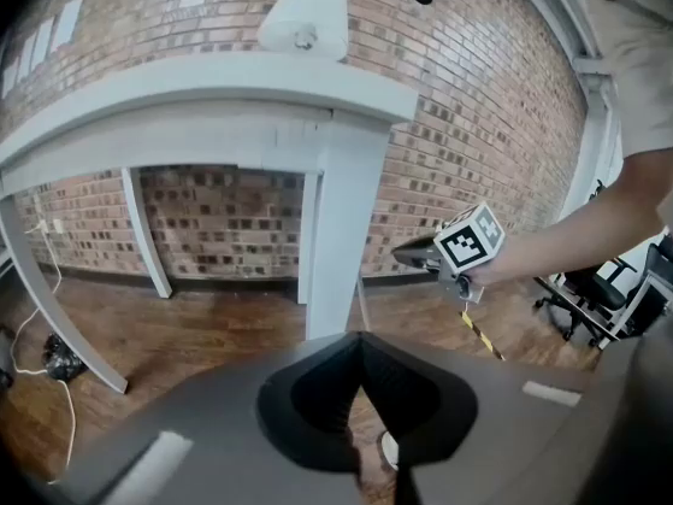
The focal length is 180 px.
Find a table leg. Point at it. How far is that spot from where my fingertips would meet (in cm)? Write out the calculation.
Where the fingertips would meet: at (370, 325), depth ~ 11.0 cm
Table leg: at (354, 152), depth ~ 13.6 cm
Ahead = object depth - fingertip depth = 13.6 - 11.0 = 2.6 cm
Right of the fingertips ~ -1.0 cm
Down from the fingertips ~ -12.5 cm
Total distance = sqrt(ahead**2 + right**2 + down**2) = sqrt(2.6**2 + (-1.0)**2 + (-12.5)**2) = 12.8 cm
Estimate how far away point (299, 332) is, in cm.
71.8
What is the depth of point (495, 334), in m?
0.845
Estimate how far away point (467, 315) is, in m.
0.965
